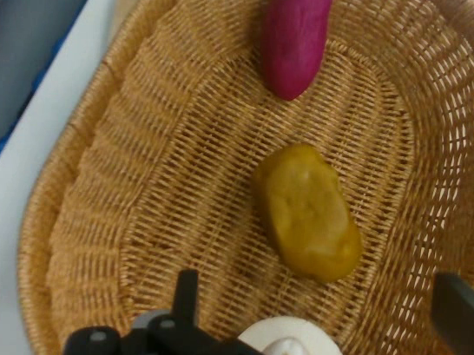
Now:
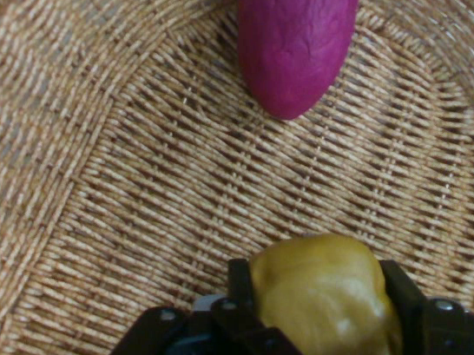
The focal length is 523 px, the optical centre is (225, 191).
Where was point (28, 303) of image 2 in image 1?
[143, 200]
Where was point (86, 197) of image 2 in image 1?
[174, 144]
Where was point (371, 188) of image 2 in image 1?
[339, 141]
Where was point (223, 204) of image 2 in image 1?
[252, 149]
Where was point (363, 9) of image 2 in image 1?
[334, 41]
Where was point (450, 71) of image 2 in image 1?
[387, 75]
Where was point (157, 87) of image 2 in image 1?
[214, 85]
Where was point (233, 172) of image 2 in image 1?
[258, 131]
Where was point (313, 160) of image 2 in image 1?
[305, 125]
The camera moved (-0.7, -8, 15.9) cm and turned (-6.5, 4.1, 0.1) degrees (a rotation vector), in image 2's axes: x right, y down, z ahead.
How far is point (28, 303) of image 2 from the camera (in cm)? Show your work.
Same point in image 1: (143, 200)
Lens distortion: small
Without the rotation = (143, 200) rotated by (6.5, -4.1, -0.1) degrees = (104, 140)
Parallax in y = 140 − 303 = -163 px
Pixels from centre = 140 − 191 = -51 px
Depth = (focal length × move down − pixels from centre × move ahead) ÷ parallax = (523 × (-8) − (-51) × 15.9) ÷ (-163) = (-4184 − (-810.9)) ÷ (-163) = -3373.1 ÷ (-163) = 20.7 cm
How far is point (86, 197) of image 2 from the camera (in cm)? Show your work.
Same point in image 1: (174, 144)
Lens distortion: small
Without the rotation = (174, 144) rotated by (6.5, -4.1, -0.1) degrees = (135, 83)
Parallax in y = 83 − 197 = -114 px
Pixels from centre = 83 − 191 = -108 px
Depth = (focal length × move down − pixels from centre × move ahead) ÷ parallax = (523 × (-8) − (-108) × 15.9) ÷ (-114) = (-4184 − (-1717.2)) ÷ (-114) = -2466.8 ÷ (-114) = 21.6 cm
